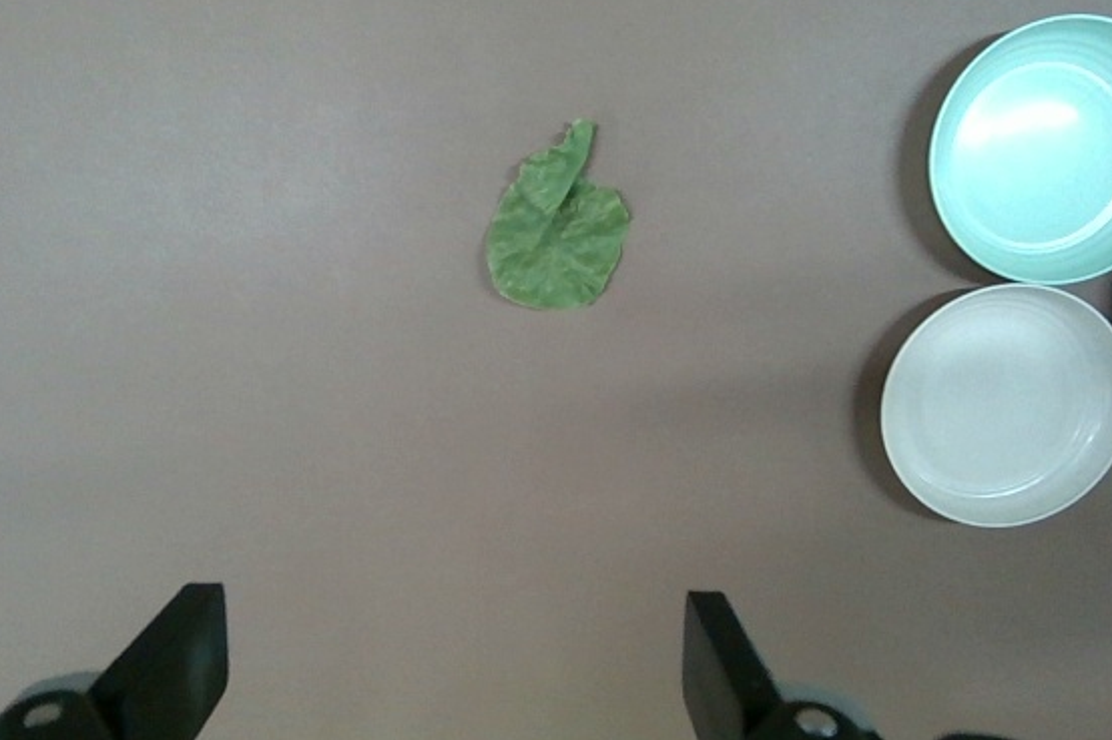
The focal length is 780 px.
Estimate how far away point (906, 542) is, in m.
0.651
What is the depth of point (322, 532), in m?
0.656
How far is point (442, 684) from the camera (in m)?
0.674
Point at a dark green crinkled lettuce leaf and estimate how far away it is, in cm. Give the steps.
Position in the image: (552, 223)
Edges: (508, 190), (623, 247)
Size in pixels = sqrt((623 - 508)^2 + (247 - 190)^2) = 128 px
Actual size: about 10.1 cm
Distance from the camera = focal length * actual size / size in pixels = 780 * 10.1 / 128 = 61.5 cm
